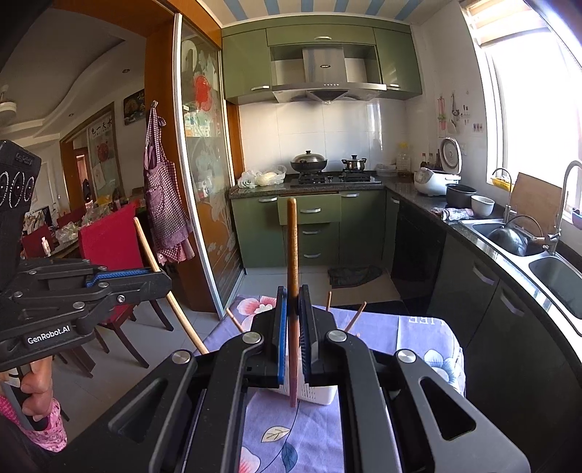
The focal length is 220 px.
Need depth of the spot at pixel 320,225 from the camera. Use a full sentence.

Measured from the camera, the spot at pixel 320,225 is 1.79 meters away.

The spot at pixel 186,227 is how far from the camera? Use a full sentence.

Looking through the camera, the spot at pixel 186,227 is about 1.26 meters away.

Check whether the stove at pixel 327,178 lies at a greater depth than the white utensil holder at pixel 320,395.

yep

